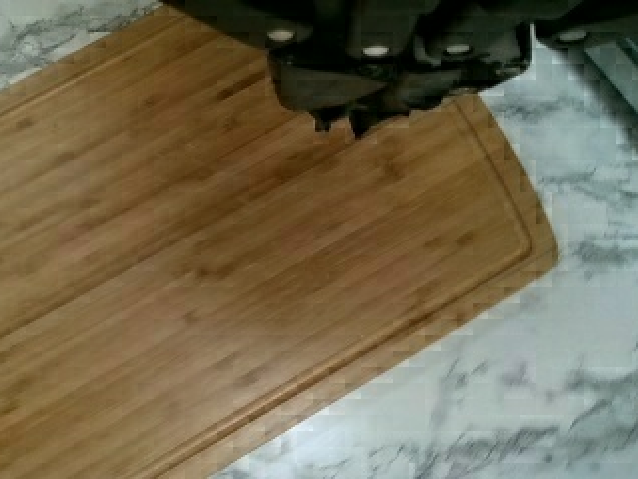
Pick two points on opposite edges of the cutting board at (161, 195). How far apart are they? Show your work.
Actual span ≈ 29.4 cm
Opposite edges: (85, 48), (283, 430)
Apparent span = √((283 − 85)² + (430 − 48)²) = 430 px
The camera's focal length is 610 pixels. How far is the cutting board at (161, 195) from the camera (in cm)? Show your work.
Distance = focal length × actual span ÷ apparent span = 610 × 29.4 ÷ 430 = 41.7 cm
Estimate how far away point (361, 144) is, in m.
0.41
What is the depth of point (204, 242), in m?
0.40
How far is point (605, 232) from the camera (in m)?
0.41
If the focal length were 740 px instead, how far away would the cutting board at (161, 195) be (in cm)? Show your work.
Distance = focal length × actual span ÷ apparent span = 740 × 29.4 ÷ 430 = 50.6 cm
